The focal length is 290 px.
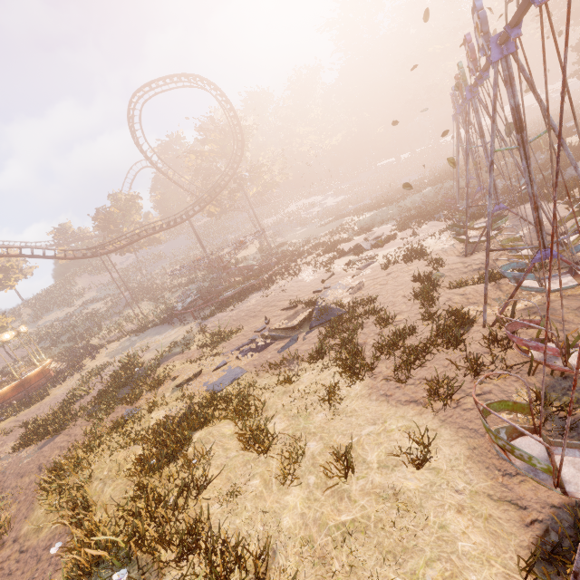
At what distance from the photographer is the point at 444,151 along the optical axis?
63.8 metres

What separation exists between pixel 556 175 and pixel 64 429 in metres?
17.6

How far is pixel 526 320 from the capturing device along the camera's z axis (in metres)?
6.14

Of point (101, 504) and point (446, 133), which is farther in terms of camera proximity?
point (446, 133)

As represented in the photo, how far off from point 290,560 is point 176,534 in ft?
7.13

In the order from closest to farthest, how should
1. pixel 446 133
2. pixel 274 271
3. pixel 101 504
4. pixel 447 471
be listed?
pixel 447 471 < pixel 101 504 < pixel 446 133 < pixel 274 271

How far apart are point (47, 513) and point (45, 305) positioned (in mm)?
66983

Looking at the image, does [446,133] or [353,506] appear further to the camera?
[446,133]

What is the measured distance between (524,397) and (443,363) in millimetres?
1776

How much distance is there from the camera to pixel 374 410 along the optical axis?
22.0 feet

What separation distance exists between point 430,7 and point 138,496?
84.6 m

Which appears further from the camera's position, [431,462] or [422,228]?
[422,228]

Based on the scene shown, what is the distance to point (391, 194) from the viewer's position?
4031 cm

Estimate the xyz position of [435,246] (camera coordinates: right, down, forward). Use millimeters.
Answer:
(8299, -2508, 16547)

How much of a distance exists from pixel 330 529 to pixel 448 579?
1.79 m

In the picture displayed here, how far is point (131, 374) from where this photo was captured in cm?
1566

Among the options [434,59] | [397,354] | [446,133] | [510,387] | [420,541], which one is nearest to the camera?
[420,541]

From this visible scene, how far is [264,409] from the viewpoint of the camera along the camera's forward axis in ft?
28.1

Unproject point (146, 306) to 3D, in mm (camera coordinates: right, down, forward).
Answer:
(-20942, 2444, 42281)

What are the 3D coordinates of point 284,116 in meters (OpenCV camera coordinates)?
(-1.47, -43.39, 72.50)

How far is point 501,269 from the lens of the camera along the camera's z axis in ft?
28.3

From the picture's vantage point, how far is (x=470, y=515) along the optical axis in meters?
4.20

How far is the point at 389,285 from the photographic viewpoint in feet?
43.8
